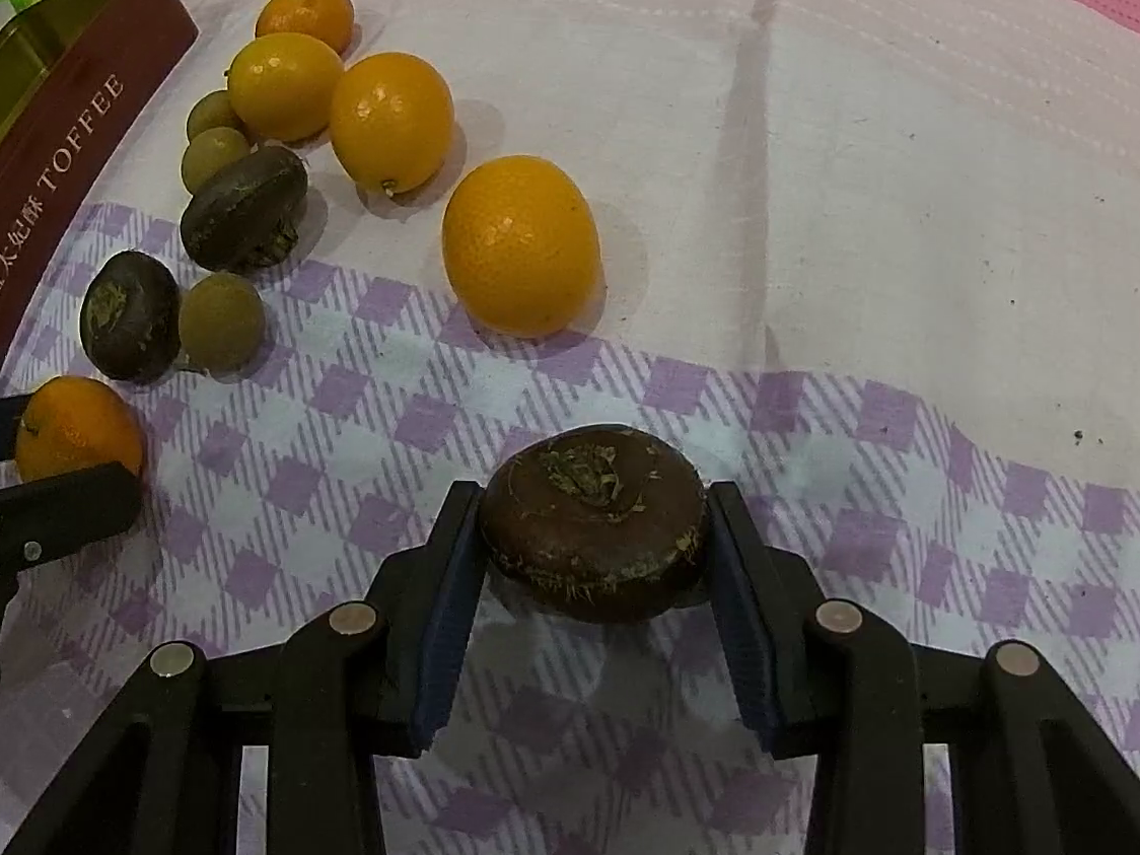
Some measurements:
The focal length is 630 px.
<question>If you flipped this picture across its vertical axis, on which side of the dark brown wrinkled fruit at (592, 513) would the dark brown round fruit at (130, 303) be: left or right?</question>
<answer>right</answer>
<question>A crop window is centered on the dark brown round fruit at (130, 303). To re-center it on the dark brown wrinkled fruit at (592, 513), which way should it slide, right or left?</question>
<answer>right</answer>
